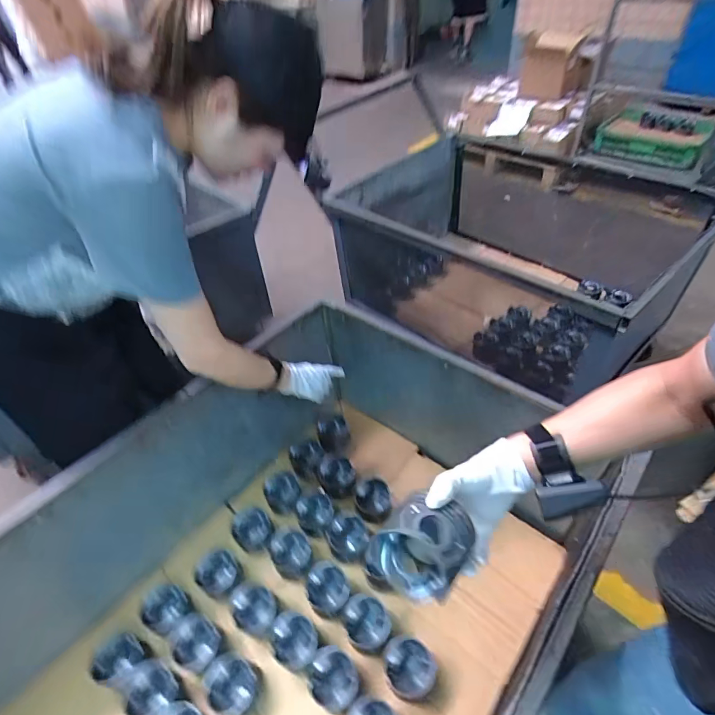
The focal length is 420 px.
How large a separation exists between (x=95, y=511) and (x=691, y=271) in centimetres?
186.3

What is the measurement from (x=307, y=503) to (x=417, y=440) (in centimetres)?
33.2

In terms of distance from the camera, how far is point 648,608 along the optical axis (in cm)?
107.9

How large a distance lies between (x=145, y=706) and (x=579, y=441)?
87.9 cm

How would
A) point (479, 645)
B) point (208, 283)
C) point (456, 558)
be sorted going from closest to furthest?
1. point (456, 558)
2. point (479, 645)
3. point (208, 283)

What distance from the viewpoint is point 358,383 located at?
1096 millimetres

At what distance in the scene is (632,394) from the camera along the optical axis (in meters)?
0.433

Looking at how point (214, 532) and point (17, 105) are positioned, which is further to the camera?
point (214, 532)

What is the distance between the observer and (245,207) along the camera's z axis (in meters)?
1.452

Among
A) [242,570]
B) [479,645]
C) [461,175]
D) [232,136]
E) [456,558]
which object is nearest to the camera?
[456,558]

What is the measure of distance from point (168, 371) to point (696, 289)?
242.6 centimetres

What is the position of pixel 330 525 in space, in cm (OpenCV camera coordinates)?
(-6.1, 38.4, 96.6)

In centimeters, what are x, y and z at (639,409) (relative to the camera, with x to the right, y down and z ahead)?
(28.6, 5.3, 42.9)

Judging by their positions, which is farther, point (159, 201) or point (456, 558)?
point (159, 201)

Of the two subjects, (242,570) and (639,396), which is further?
(242,570)

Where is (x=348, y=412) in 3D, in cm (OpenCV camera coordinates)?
(-2.6, 15.6, 121.1)

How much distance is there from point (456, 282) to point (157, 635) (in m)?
1.460

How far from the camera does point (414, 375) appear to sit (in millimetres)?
1003

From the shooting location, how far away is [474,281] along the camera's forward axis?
168.8 centimetres

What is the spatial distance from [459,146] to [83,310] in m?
1.991

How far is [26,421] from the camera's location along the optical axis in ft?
3.007

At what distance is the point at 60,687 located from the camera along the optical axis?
82.0 cm

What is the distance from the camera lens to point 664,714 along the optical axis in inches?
21.23
